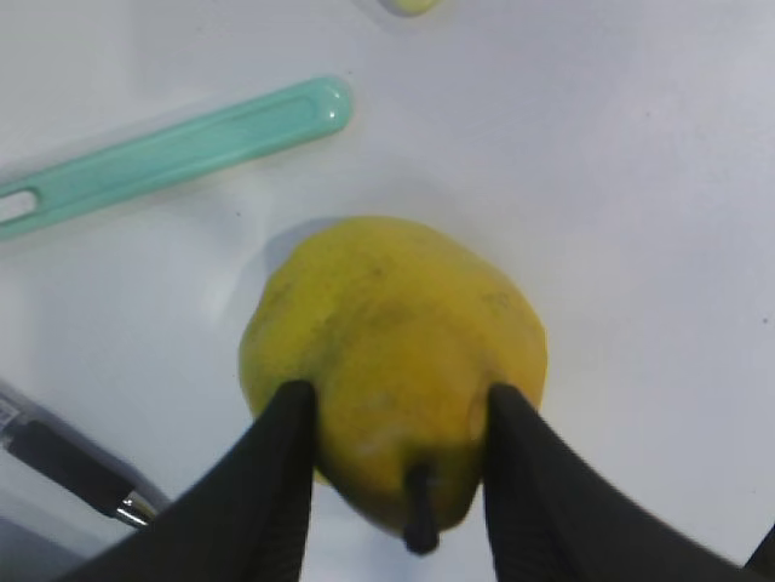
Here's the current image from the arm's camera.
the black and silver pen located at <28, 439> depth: 18 centimetres.
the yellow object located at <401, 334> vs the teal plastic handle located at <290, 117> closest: The yellow object.
